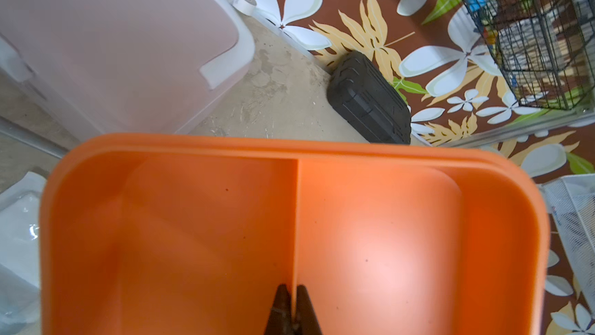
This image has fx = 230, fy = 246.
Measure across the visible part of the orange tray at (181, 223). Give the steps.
True size ≈ 16.5 cm
Opposite edges: (41, 255), (547, 255)
Apparent size = 547 − 41 = 506 px
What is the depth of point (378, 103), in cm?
52.2
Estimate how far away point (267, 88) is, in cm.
42.9
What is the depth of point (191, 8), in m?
0.192
